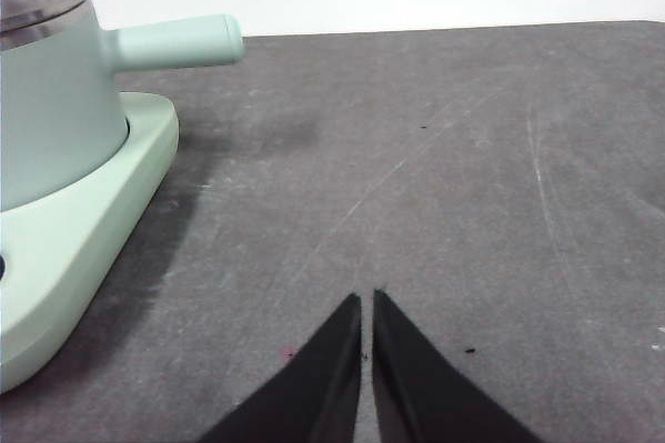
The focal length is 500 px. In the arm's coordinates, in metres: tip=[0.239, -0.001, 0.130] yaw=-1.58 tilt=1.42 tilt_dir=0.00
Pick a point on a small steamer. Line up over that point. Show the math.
Small steamer: at (51, 113)
Where the gripper would land: below the picture
Error right in the picture ≈ -0.166 m
Error up in the picture ≈ 0.159 m
Picture right, in the arm's axes = (cos(yaw), sin(yaw)) = (cos(-1.58), sin(-1.58)) = (-0.009, -1.000)
Picture up, in the arm's axes = (-sin(yaw), cos(yaw)) = (1.000, -0.009)
Move = error right × picture right + error up × picture up = -0.166 × (-0.009, -1.000) + 0.159 × (1.000, -0.009) = (0.160, 0.165) m
Goal = tip + move = (0.239, -0.001) + (0.160, 0.165) = (0.399, 0.164) m
Length of the move = √(0.160² + 0.165²) = 0.230 m
Lined up before the move (within 0.02 m)? 0.230 ≥ 0.02, so no
